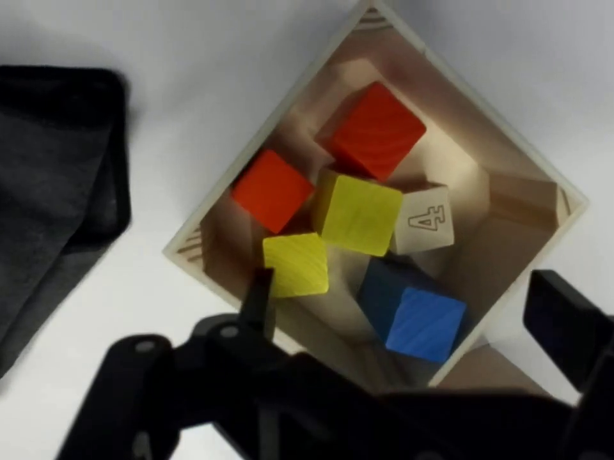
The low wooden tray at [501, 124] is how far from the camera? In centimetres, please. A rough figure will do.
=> 20 cm.
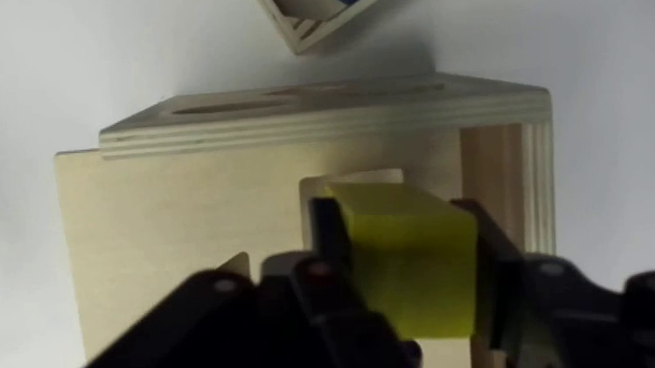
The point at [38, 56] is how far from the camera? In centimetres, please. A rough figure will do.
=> 32 cm.
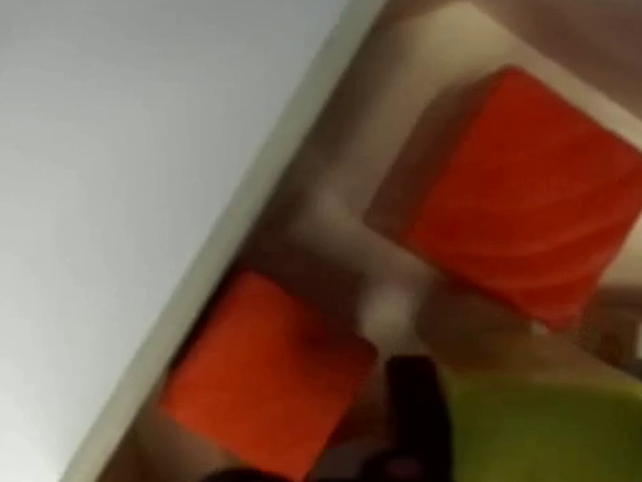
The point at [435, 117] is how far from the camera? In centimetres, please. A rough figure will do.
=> 19 cm.
